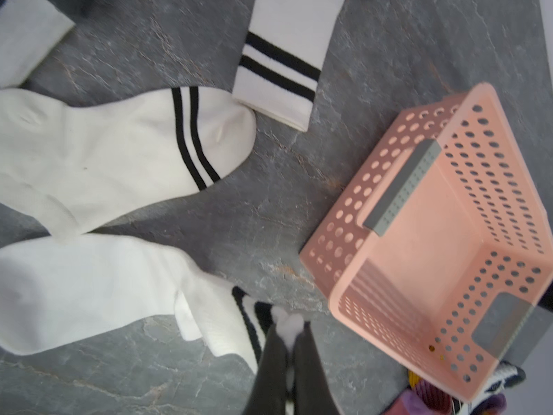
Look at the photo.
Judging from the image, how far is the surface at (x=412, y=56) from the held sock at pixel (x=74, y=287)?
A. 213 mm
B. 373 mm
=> B.
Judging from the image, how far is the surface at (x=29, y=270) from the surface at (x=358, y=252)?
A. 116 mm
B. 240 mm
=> B.
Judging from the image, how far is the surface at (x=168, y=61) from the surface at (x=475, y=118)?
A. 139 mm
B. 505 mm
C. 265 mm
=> C.
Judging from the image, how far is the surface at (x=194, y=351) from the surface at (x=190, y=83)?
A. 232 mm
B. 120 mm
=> A.
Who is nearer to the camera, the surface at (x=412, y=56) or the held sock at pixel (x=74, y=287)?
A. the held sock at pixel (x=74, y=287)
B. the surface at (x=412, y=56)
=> A.
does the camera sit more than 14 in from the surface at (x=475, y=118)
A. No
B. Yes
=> A.
